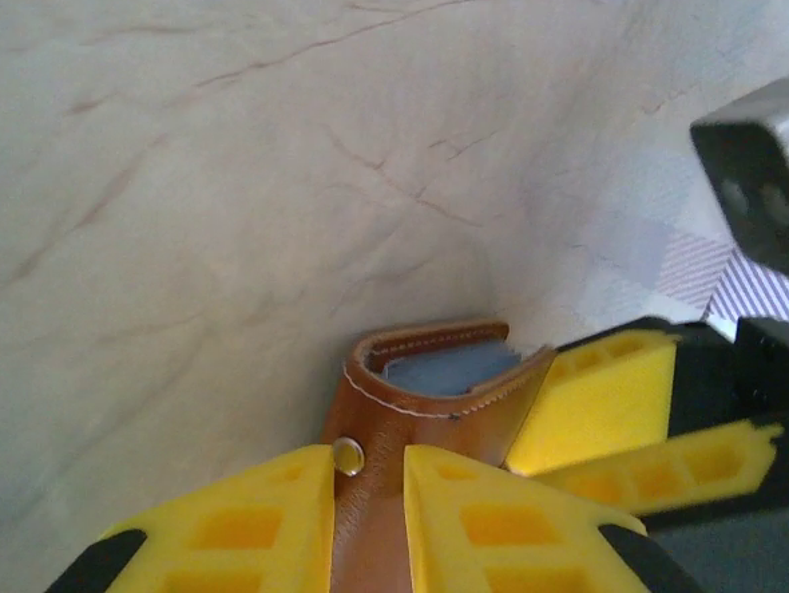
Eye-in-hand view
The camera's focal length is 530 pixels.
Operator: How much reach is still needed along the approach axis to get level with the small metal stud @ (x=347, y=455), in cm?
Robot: About 0.6 centimeters
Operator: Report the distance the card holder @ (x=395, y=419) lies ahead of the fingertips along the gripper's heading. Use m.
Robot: About 0.006 meters
